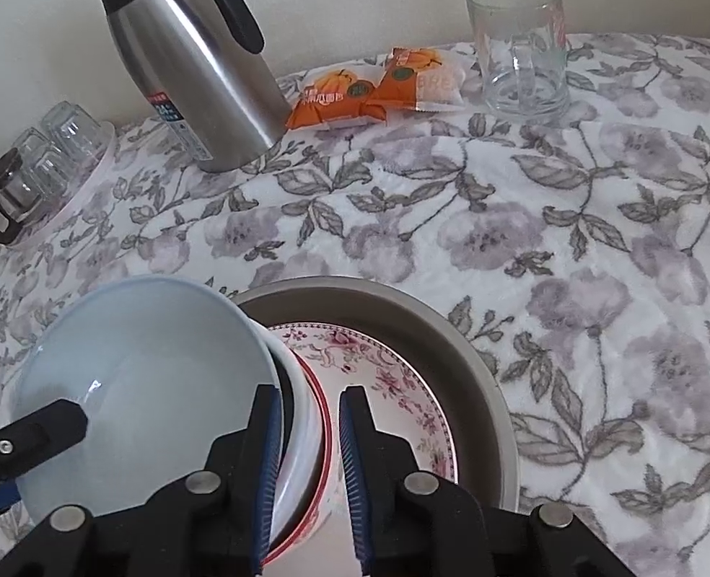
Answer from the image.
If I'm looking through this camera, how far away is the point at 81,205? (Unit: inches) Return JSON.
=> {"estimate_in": 21.5}
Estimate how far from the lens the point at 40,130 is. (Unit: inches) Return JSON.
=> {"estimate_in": 22.7}
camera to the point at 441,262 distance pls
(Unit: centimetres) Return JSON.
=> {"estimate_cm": 31.2}
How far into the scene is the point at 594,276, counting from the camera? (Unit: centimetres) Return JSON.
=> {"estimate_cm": 26.7}
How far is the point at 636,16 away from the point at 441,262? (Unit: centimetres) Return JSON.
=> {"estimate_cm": 43.6}
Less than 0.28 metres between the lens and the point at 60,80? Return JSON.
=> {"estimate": false}
